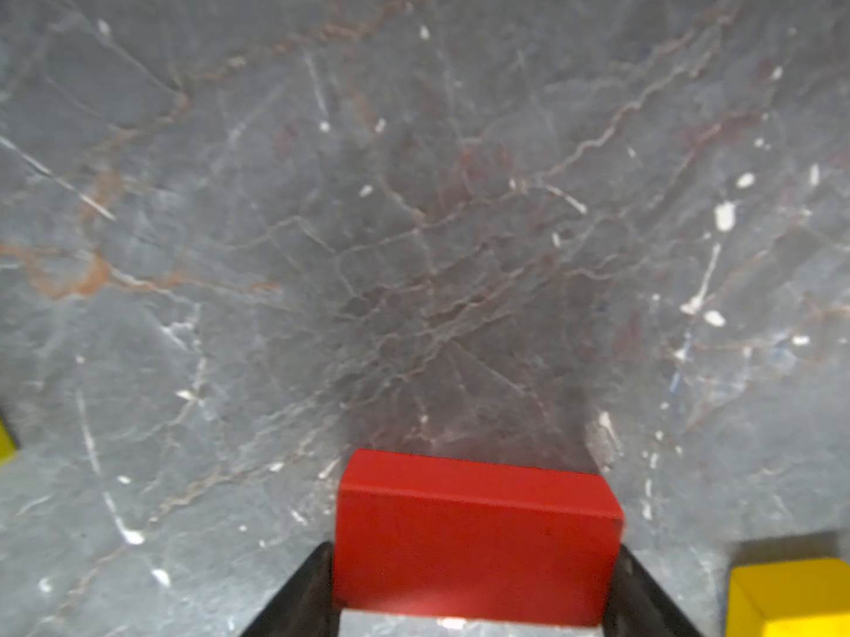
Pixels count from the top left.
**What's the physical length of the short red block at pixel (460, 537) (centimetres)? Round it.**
6 centimetres

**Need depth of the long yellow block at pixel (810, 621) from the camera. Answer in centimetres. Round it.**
9 centimetres

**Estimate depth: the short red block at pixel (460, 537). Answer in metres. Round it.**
0.08 metres

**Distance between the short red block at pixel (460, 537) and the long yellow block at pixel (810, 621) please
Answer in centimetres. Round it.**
8 centimetres

